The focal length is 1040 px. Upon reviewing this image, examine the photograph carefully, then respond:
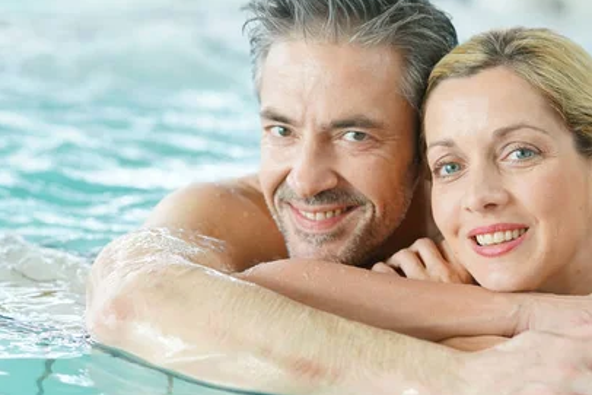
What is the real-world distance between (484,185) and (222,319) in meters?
0.86

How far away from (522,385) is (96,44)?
10169 mm

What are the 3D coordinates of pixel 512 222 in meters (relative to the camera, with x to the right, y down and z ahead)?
(0.64, 0.07, 3.07)

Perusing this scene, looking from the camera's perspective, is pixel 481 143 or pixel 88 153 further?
pixel 88 153

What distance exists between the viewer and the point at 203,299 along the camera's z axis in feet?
9.77

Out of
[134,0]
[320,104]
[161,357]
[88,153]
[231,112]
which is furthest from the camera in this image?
[134,0]

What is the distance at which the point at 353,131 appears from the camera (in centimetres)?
367

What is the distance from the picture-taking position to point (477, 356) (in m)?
2.79

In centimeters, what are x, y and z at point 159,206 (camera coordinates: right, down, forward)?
(-53, 3, 408)

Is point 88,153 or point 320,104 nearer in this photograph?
point 320,104

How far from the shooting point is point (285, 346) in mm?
2867

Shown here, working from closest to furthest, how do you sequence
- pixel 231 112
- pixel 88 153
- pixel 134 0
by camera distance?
pixel 88 153, pixel 231 112, pixel 134 0

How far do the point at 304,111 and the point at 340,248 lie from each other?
0.55 metres

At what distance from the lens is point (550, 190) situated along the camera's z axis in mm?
3062

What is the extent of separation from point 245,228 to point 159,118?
5.40 m

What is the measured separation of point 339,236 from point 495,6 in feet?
54.0

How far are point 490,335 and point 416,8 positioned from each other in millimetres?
1412

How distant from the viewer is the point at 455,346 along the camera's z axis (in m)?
3.08

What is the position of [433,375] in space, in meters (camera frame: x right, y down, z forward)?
(0.37, 0.48, 2.78)

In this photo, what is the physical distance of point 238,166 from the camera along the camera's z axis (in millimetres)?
8069

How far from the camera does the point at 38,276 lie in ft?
14.3

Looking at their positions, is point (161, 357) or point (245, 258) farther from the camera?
point (245, 258)

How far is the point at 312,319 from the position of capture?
9.56 ft
